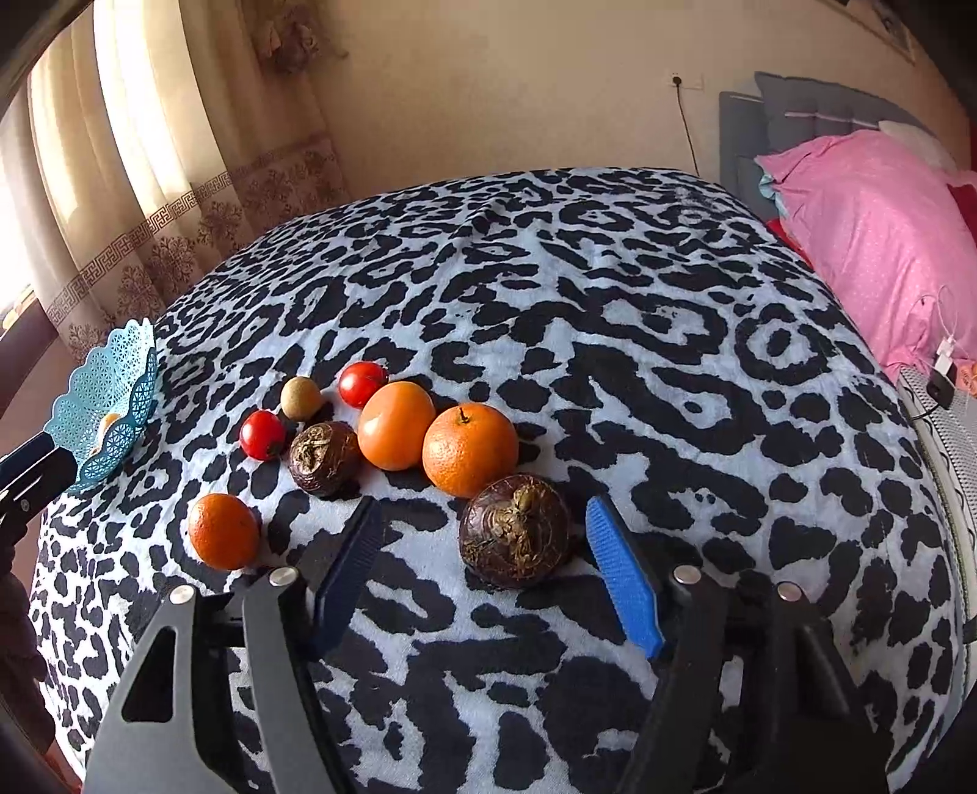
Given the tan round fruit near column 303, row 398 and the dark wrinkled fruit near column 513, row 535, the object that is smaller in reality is the tan round fruit.
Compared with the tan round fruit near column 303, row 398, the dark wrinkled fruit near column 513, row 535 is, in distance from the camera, closer.
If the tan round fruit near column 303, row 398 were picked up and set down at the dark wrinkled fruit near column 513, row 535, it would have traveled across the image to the right.
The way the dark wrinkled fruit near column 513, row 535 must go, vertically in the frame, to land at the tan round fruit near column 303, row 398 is up.
